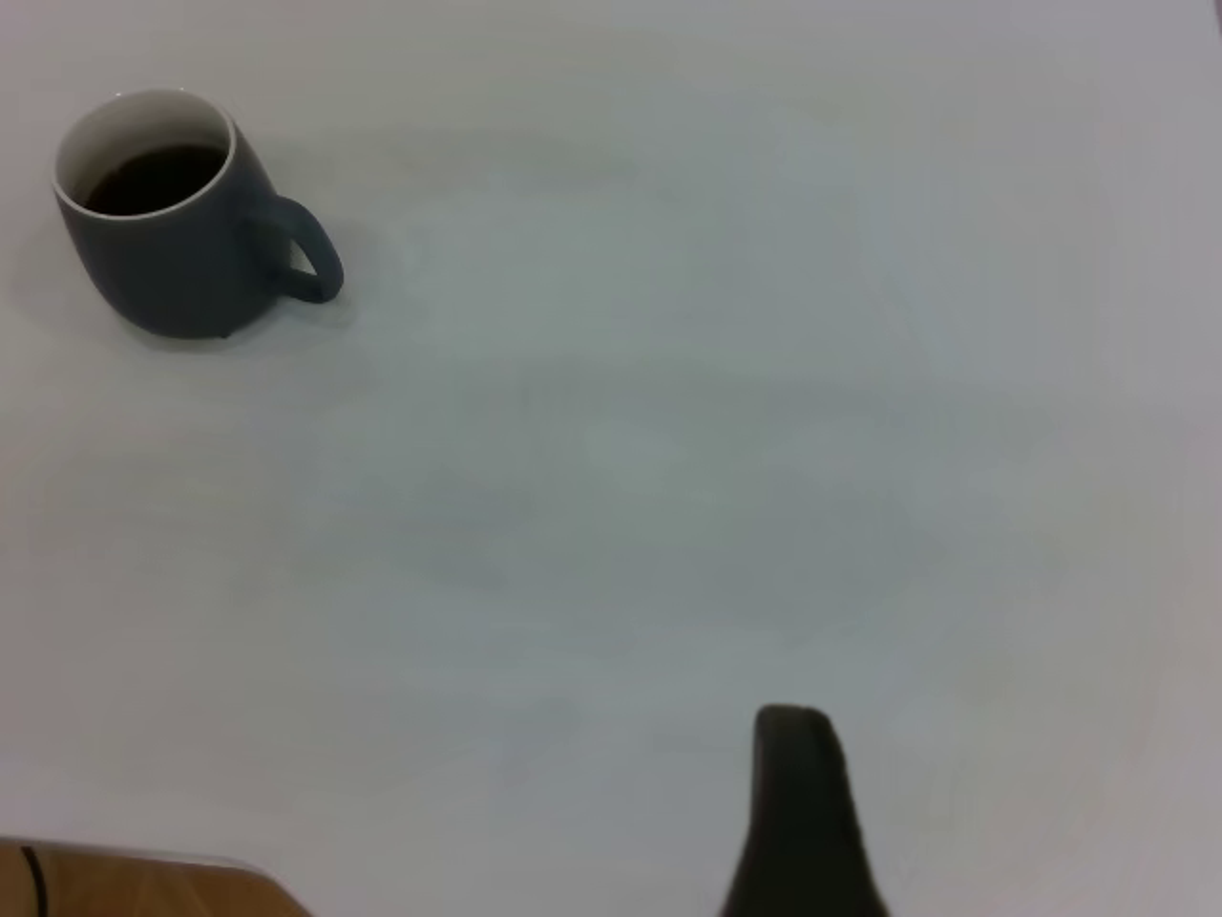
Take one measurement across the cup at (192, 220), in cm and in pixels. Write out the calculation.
Actual size ≈ 10.0 cm
Edges: (104, 295), (260, 163)
Size in the image = √((260 − 104)² + (295 − 163)²) = 204 px
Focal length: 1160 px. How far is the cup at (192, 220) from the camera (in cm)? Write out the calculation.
Depth = focal length × actual size ÷ size in the image = 1160 × 10.0 ÷ 204 = 56.9 cm
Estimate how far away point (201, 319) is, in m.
0.562
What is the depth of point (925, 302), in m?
0.589
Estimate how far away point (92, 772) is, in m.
0.467
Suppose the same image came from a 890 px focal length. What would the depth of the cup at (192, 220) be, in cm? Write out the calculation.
Depth = focal length × actual size ÷ size in the image = 890 × 10.0 ÷ 204 = 43.6 cm
